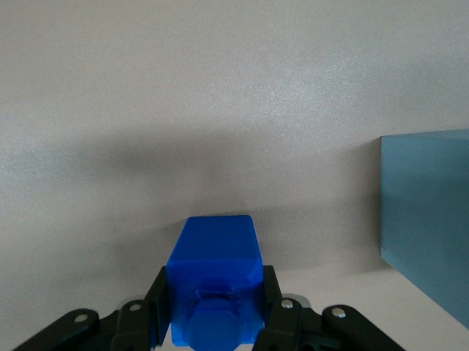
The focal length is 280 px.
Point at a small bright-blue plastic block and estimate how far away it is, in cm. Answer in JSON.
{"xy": [214, 267], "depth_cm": 13.0}
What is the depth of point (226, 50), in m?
0.183
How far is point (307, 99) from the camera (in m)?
0.190
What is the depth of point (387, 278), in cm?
21.4
